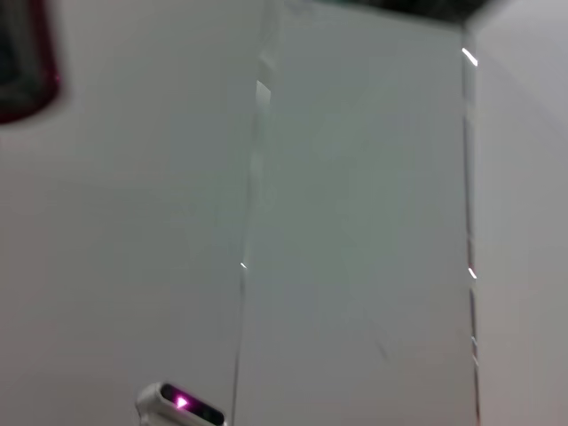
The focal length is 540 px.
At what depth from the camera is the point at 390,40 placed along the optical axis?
0.945 meters

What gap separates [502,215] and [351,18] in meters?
0.415

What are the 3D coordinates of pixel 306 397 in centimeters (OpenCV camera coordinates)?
(2.4, 26.6, 78.7)

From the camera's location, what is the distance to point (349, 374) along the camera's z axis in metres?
0.814

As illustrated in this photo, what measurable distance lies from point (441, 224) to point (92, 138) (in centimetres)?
57.3

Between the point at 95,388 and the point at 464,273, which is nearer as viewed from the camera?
the point at 95,388

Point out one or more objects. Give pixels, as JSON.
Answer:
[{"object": "pink light", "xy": [179, 404]}]

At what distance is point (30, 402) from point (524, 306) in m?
0.693

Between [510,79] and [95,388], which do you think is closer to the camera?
[95,388]

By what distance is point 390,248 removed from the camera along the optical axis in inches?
34.66

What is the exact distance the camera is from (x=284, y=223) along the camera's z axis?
0.832 meters

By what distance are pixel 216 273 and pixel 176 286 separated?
0.195 ft

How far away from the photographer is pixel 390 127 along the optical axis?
3.012 feet

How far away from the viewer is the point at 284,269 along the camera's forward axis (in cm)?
81.9

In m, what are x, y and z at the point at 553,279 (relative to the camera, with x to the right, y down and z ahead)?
(0.366, 0.090, 0.755)

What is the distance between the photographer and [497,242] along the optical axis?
34.55 inches

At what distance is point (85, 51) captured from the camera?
779 millimetres
